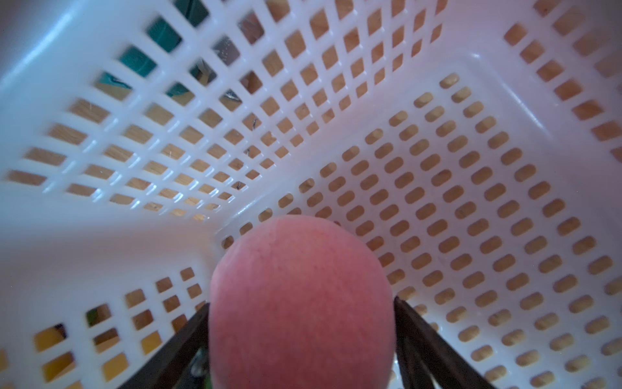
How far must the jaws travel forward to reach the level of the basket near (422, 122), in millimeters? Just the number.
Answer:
61
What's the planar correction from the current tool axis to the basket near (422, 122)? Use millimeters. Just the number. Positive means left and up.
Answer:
(-64, 65)
